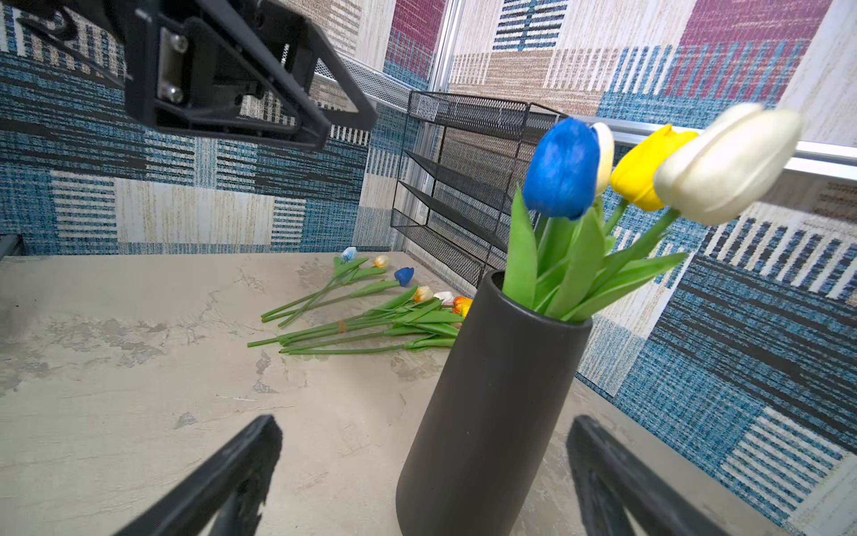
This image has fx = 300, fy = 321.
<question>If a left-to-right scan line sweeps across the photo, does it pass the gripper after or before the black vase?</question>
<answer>before</answer>
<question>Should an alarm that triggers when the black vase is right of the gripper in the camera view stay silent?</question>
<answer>no</answer>
